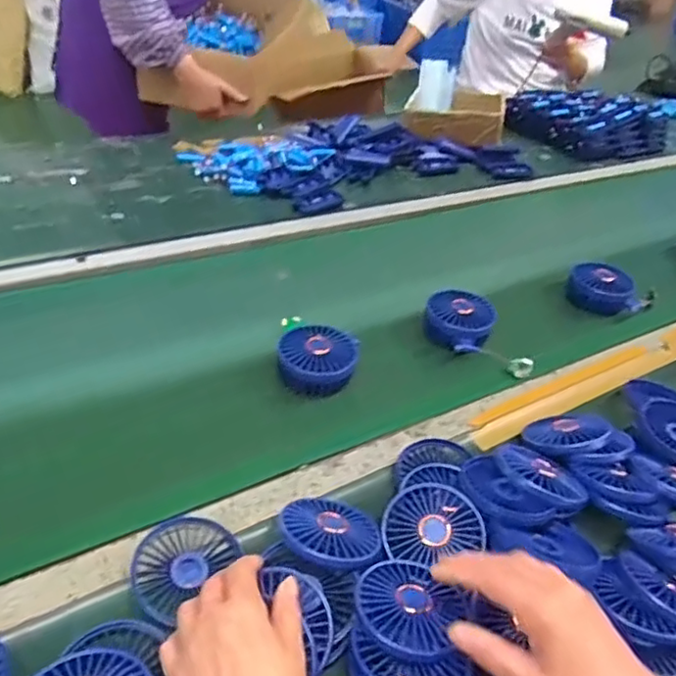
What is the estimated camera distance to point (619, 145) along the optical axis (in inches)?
50.28

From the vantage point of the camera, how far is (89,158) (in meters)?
1.06

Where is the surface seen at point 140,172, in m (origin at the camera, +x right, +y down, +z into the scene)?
(-0.325, -0.271, 1.029)

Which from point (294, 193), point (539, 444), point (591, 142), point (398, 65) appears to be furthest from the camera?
point (398, 65)

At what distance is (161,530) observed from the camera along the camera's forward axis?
0.51 metres

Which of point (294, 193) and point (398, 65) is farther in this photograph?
point (398, 65)

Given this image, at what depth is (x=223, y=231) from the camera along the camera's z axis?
2.971ft

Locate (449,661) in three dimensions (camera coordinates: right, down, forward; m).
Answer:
(0.078, 0.228, 0.441)

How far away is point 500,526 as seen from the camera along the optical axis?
0.53 metres

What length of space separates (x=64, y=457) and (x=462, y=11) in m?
1.47

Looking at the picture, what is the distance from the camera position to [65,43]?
1433 mm

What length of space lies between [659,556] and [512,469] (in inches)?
5.44

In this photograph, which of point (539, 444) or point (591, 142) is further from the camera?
point (591, 142)

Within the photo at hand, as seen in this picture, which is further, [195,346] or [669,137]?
[669,137]

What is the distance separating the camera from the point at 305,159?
107.7 cm

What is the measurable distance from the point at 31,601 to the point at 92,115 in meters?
1.33

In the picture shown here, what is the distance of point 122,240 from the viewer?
2.811 ft

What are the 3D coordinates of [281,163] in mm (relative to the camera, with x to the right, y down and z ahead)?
(-96, -297, 1062)

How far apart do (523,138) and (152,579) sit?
1172 mm

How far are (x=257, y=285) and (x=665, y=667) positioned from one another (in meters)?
0.61

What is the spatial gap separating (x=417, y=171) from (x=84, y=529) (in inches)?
32.03

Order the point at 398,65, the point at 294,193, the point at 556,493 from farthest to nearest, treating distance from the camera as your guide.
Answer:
1. the point at 398,65
2. the point at 294,193
3. the point at 556,493

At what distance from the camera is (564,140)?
1.31 metres
